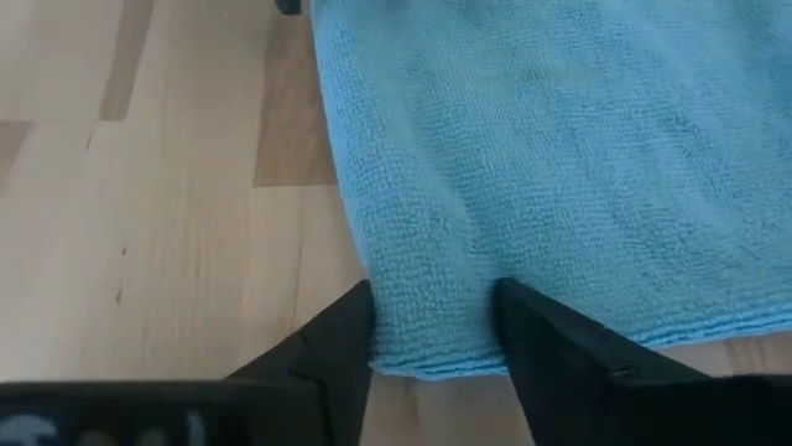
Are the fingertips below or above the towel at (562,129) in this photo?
below
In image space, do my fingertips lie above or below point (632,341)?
above
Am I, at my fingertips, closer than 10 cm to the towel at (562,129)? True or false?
true
